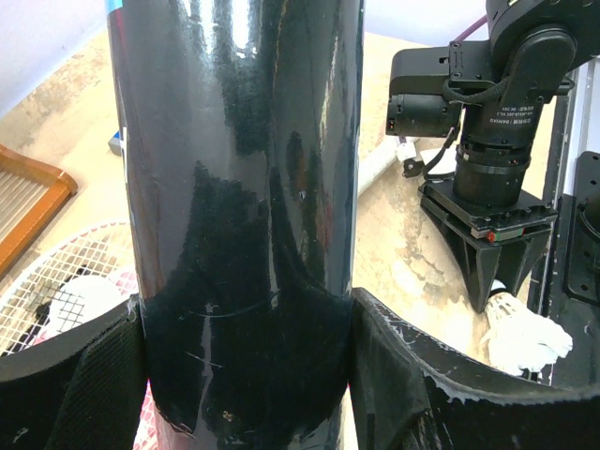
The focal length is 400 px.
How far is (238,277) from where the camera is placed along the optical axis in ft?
0.305

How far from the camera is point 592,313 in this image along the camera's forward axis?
1.276 ft

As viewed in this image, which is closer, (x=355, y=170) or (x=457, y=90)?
(x=355, y=170)

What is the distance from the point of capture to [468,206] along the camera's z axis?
0.361 metres

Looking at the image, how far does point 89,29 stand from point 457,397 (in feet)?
2.568

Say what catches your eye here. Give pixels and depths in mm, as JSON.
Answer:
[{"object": "tube", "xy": [234, 178], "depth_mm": 87}]

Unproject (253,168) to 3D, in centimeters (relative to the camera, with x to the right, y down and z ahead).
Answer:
(-1.0, -1.2, 8.7)

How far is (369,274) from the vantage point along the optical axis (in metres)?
0.417

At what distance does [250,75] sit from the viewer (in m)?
0.081

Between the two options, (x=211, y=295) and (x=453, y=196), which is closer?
(x=211, y=295)

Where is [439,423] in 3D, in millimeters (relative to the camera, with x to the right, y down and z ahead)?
(25, 36, 73)

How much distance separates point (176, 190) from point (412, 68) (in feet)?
0.909

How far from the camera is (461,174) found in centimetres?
36.0

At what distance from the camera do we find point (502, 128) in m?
0.313

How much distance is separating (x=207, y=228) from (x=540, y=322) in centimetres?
35.6

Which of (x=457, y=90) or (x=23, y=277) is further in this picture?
(x=23, y=277)

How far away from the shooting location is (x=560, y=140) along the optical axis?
1.700ft

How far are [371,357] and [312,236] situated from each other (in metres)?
0.041
